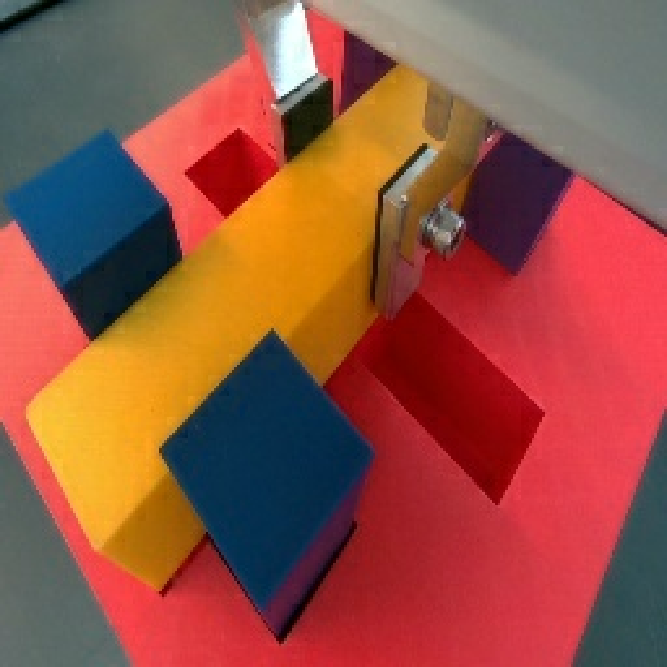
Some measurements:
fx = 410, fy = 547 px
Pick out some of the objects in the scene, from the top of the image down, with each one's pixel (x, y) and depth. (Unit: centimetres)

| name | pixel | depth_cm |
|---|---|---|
| purple block | [363, 63] | 17.3 |
| purple block | [514, 194] | 15.1 |
| blue block | [95, 220] | 10.1 |
| red board with slots | [511, 425] | 16.1 |
| blue block | [272, 470] | 7.8 |

